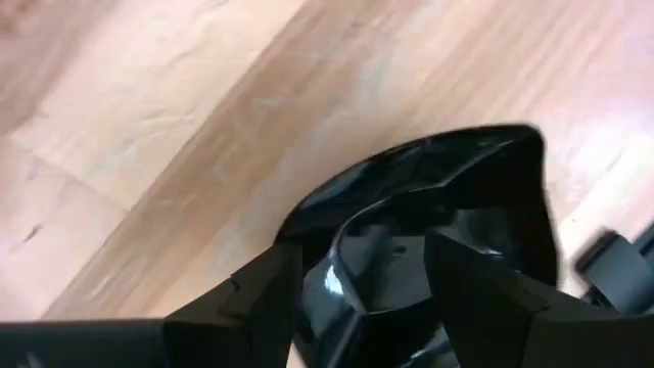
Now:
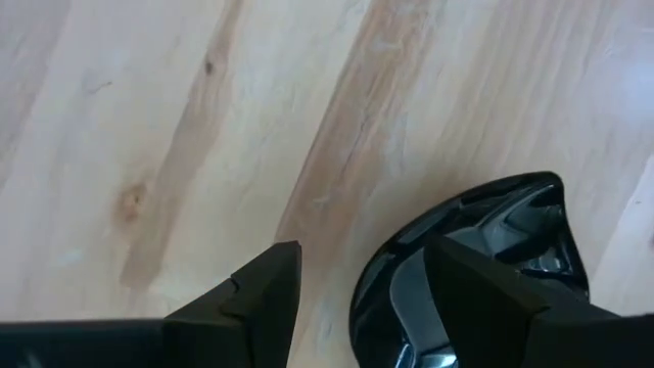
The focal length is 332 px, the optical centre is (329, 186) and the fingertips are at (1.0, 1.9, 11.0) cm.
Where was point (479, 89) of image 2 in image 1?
[482, 43]
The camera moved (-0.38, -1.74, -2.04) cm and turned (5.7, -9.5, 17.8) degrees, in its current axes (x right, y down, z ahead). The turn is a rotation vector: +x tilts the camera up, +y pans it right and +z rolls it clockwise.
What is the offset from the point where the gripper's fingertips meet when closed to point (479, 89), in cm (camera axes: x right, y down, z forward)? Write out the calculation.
In image 1: (482, 43)
Lens distortion: small
Corrected for the turn = (482, 43) rotated by (-5.7, 9.5, -17.8) degrees = (495, 21)
Parallax in y = 21 - 89 = -68 px
Pixels from centre = 21 - 186 = -165 px
Depth = (focal length × move down - pixels from centre × move ahead) / parallax = (332 × (-1.74) - (-165) × (-2.04)) / (-68) = (-577.68 - 336.6) / (-68) = -914.28 / (-68) = 13.4 cm
Right of the camera = (x - centre x) × depth / focal length = (479 - 329) × 13.4 / 332 = 6.1 cm
Down from the camera = (y - centre y) × depth / focal length = (89 - 186) × 13.4 / 332 = -3.9 cm
Offset = (right, down, depth) - fingertips = (6.1, -3.9, 13.4) - (1.0, 1.9, 11.0) = (5.1, -5.8, 2.4) cm
Between the fingers? no
